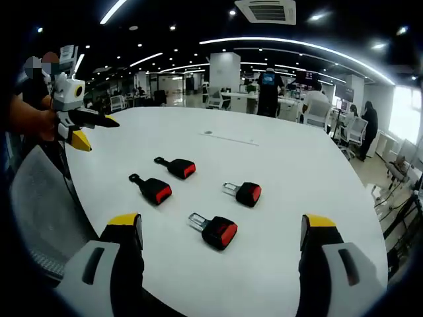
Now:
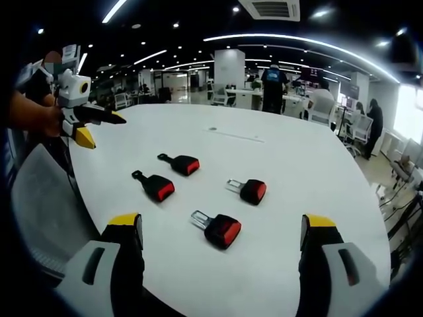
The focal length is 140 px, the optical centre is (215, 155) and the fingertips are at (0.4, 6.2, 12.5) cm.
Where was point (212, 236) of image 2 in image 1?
[210, 237]
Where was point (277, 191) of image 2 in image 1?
[272, 193]
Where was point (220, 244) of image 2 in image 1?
[217, 245]
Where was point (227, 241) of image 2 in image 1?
[224, 242]
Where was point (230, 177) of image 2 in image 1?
[226, 180]
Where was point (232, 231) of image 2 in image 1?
[228, 232]
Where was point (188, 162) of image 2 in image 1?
[185, 165]
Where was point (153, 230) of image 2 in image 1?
[150, 232]
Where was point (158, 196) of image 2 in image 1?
[155, 199]
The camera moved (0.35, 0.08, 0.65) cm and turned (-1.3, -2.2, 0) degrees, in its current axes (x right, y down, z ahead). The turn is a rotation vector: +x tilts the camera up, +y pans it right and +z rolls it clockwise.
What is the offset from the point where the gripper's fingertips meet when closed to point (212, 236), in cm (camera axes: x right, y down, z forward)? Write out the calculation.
In image 1: (210, 237)
Lens distortion: too large to triangulate
Estimated depth ≈ 19.8 cm
Right of the camera ≈ -0.4 cm
Down from the camera ≈ 13.0 cm
Offset = (right, down, depth) − fingertips = (-0.4, 13.0, 19.8) − (0.4, 6.2, 12.5) = (-0.8, 6.8, 7.3) cm
Between the fingers? no
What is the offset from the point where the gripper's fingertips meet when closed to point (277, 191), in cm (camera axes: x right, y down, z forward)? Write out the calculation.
In image 1: (272, 193)
Lens distortion: small
Without the rotation = (272, 193) rotated by (1.3, 2.2, 0) degrees = (278, 190)
Parallax in x = 278 − 277 = 1 px, too small to triangulate
Estimated depth ≈ 31.7 cm
Right of the camera ≈ 15.4 cm
Down from the camera ≈ 9.0 cm
Offset = (right, down, depth) − fingertips = (15.4, 9.0, 31.7) − (0.4, 6.2, 12.5) = (15.0, 2.8, 19.2) cm
Between the fingers? no
